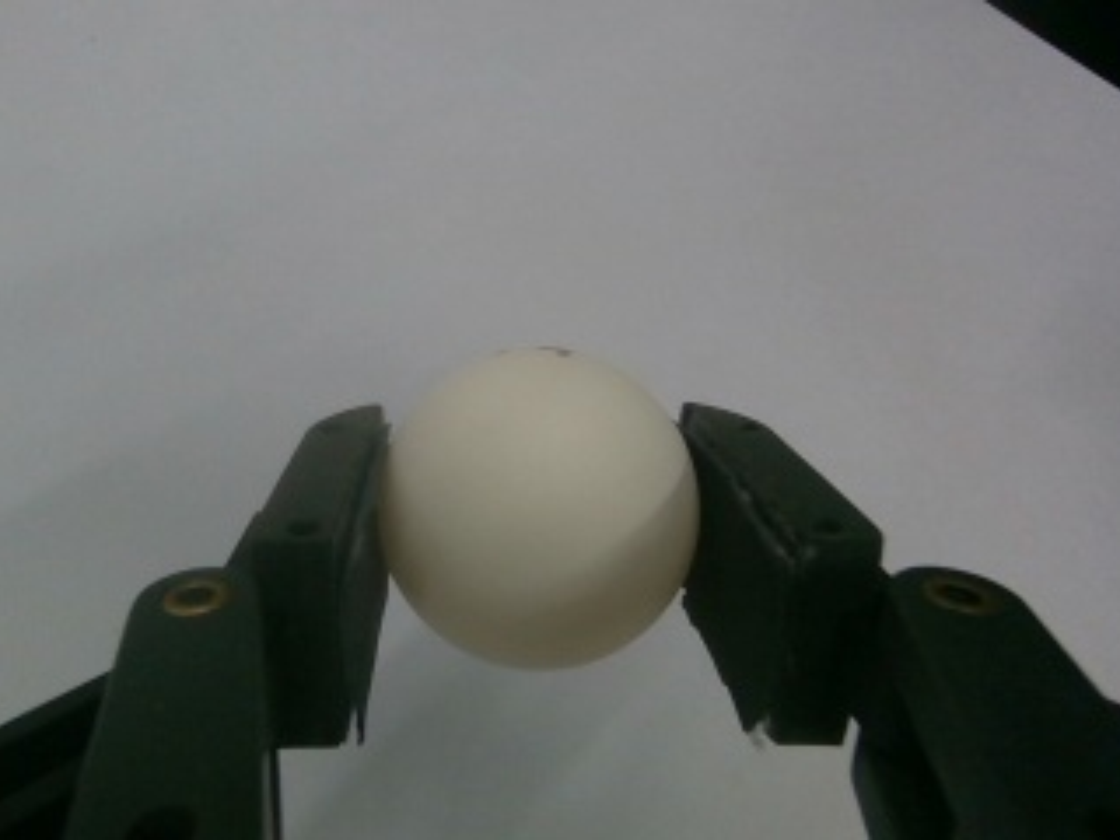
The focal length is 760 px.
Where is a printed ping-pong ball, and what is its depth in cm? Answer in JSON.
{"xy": [537, 477], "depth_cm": 6.9}
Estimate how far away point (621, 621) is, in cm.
7.8
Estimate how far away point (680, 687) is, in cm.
16.1
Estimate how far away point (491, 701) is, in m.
0.151
